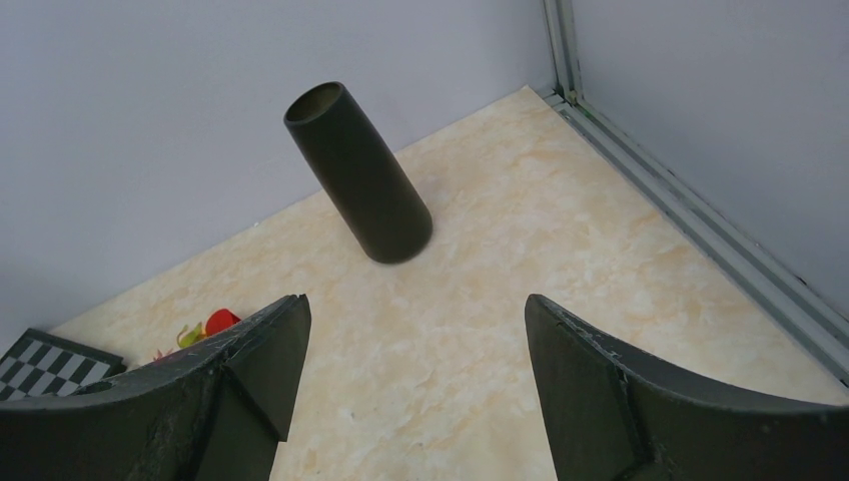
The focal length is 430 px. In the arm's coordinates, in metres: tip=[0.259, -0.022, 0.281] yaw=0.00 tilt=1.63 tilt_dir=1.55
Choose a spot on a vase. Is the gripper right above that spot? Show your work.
Vase: at (381, 207)
Where the gripper would land: below the picture
Offset right in the picture ≈ -0.117 m
Offset up in the picture ≈ 0.278 m
Picture right, in the arm's axes = (cos(yaw), sin(yaw)) = (cos(0.00), sin(0.00)) = (1.000, 0.000)
Picture up, in the arm's axes = (-sin(yaw), cos(yaw)) = (0.000, 1.000)
Move = offset right × picture right + offset up × picture up = -0.117 × (1.000, 0.000) + 0.278 × (0.000, 1.000) = (-0.117, 0.278) m
New position = tip + move = (0.259, -0.022) + (-0.117, 0.278) = (0.142, 0.256) m
Distance to move = √((-0.117)² + 0.278²) = 0.302 m
Lined up (within 0.02 m)? 0.302 ≥ 0.02, so no
